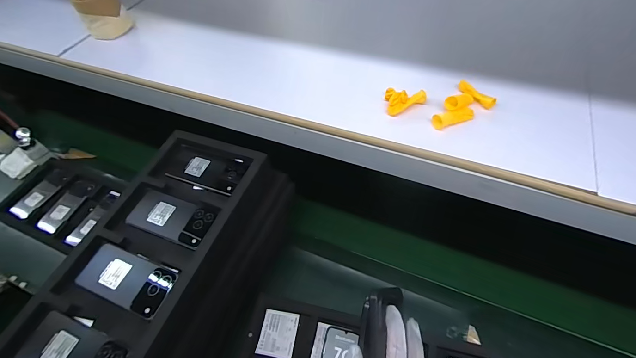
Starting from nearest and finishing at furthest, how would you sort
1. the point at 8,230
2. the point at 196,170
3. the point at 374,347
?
1. the point at 374,347
2. the point at 196,170
3. the point at 8,230

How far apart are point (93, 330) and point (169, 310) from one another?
0.116 metres

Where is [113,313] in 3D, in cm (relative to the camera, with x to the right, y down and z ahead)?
(-30.9, 20.3, 47.4)

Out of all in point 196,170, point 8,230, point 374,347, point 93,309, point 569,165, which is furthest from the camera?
point 8,230

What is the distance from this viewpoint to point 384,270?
86.6 centimetres

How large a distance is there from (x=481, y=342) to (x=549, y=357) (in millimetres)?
119

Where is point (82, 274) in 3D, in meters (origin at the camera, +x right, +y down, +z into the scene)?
(-0.372, 0.151, 0.496)

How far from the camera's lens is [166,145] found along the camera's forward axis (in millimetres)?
638

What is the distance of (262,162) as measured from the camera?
59.8 centimetres

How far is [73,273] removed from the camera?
498mm

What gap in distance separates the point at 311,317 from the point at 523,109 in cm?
70.6

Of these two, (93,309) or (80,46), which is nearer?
(93,309)

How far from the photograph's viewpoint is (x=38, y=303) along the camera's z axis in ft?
1.512

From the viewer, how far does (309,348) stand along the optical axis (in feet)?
2.049

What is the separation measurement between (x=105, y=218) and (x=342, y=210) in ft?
1.933

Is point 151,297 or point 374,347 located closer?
point 374,347

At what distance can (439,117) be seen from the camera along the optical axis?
1.368 ft

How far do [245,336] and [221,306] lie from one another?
0.095 m

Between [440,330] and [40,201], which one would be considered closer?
[440,330]

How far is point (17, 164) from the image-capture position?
98.2 cm

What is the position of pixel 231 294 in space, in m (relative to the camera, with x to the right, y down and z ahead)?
(-0.167, 0.224, 0.605)

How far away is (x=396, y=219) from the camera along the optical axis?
0.924m

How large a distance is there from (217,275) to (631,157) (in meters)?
0.806
